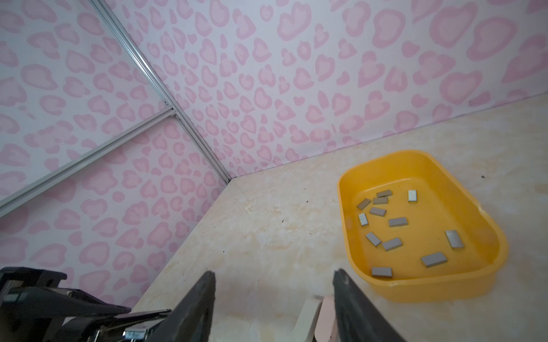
Is the yellow tray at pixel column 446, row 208 positioned less than 7.5 in from the arm's fingertips?
[A] Yes
[B] No
Answer: B
